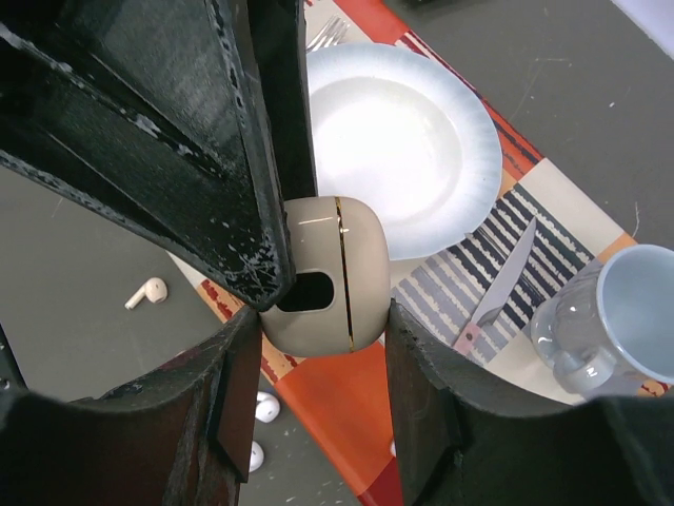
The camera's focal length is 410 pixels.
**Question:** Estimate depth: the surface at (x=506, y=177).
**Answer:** Approx. 374 mm.

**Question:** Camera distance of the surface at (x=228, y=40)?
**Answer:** Approx. 80 mm.

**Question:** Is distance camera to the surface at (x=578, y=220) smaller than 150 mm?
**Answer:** No.

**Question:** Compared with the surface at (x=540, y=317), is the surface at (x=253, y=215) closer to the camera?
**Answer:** Yes.

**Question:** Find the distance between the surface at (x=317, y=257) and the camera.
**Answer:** Approx. 124 mm.

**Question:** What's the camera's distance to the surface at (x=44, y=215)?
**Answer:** Approx. 323 mm.

